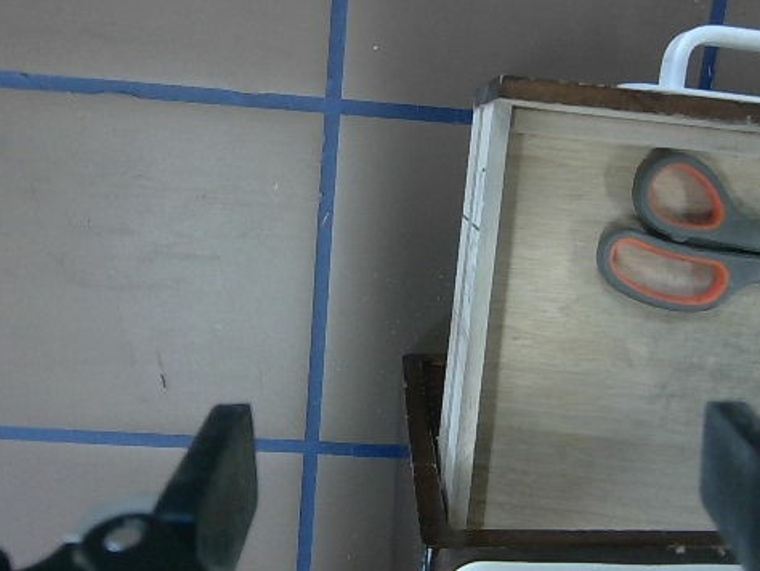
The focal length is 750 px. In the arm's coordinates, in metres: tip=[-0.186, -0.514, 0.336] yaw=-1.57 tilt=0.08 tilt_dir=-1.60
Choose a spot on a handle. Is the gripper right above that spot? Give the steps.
Handle: pixel (755, 40)
Going straight down, the gripper lands at: (414, 180)
Gap right in the picture ≈ 0.148 m
Gap up in the picture ≈ 0.080 m
Picture right, in the arm's axes = (cos(yaw), sin(yaw)) = (cos(-1.57), sin(-1.57)) = (0.001, -1.000)
Picture up, in the arm's axes = (-sin(yaw), cos(yaw)) = (1.000, 0.001)
Move = gap right * picture right + gap up * picture up = 0.148 * (0.001, -1.000) + 0.080 * (1.000, 0.001) = (0.080, -0.148) m
New position = tip + move = (-0.186, -0.514) + (0.080, -0.148) = (-0.106, -0.662) m
Distance to move = sqrt(0.080^2 + (-0.148)^2) = 0.168 m
Lined up (within 0.02 m)? 0.168 >= 0.02, so no
